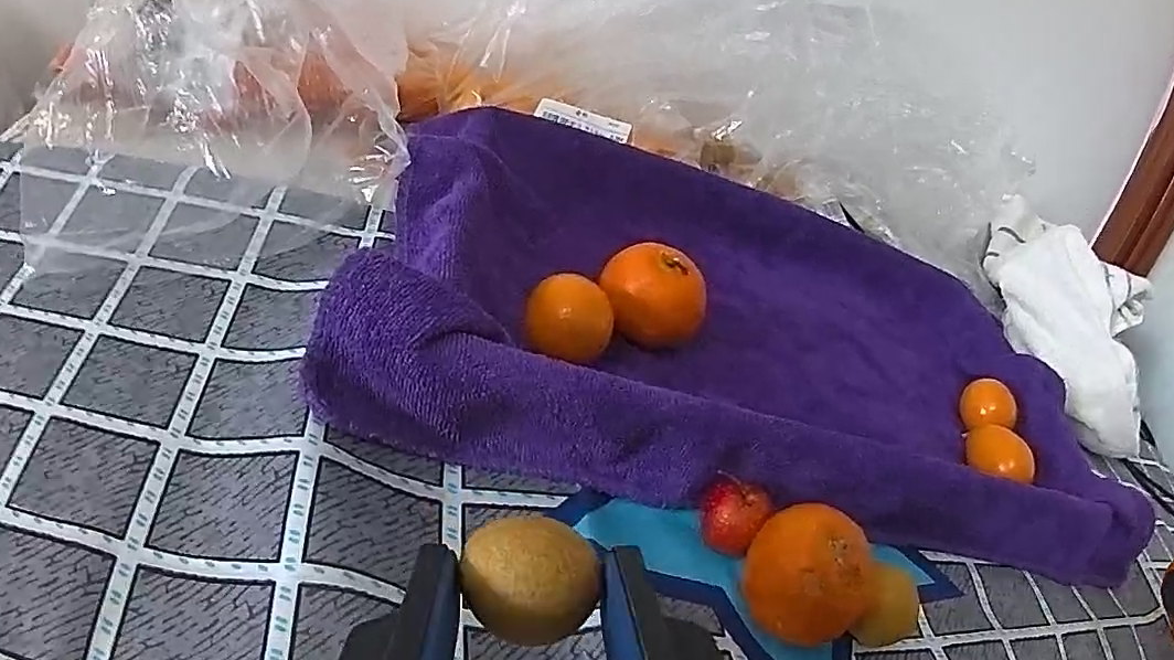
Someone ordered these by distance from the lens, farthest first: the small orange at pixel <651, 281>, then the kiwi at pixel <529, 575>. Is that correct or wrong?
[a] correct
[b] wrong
[a] correct
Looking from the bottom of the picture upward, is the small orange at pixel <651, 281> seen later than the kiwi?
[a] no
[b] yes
[b] yes
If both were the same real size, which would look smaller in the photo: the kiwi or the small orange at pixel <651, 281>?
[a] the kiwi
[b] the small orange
[b] the small orange
